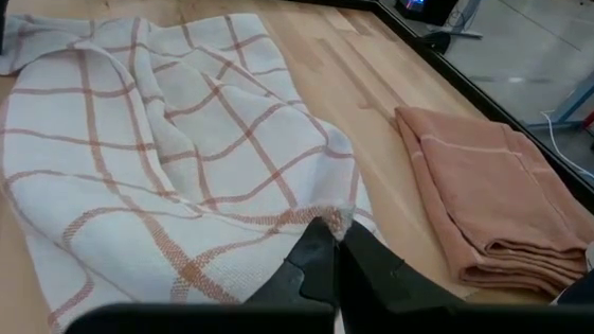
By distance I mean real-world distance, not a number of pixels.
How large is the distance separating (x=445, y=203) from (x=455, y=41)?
10.828ft

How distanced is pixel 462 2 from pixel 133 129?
3717 millimetres

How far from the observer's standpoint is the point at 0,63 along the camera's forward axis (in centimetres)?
32.1

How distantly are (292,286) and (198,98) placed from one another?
0.966 feet

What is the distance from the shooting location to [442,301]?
2.21 inches

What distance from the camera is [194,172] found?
10.55 inches

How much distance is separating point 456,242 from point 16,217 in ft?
1.059

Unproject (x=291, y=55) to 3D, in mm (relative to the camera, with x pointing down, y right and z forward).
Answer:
(-159, -7, 494)

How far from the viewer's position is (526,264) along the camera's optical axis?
28.7 cm

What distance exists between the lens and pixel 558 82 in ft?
10.118

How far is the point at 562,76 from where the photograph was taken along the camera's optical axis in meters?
3.204

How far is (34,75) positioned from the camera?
295 millimetres

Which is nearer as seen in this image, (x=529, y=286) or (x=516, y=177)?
(x=529, y=286)

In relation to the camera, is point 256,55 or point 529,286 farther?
point 256,55

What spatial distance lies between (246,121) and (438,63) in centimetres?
43.8

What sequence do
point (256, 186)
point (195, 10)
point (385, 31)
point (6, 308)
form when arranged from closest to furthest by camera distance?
1. point (6, 308)
2. point (256, 186)
3. point (195, 10)
4. point (385, 31)

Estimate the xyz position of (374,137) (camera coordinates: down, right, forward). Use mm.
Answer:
(-35, 91, 403)

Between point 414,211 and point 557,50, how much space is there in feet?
15.293

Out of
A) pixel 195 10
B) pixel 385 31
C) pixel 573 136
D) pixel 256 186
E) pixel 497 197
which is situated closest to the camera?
pixel 256 186

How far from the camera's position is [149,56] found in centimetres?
35.4

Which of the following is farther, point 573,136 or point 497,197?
point 573,136

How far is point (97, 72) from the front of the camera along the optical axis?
309mm

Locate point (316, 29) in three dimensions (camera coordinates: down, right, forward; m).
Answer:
(-0.233, 0.033, 0.585)
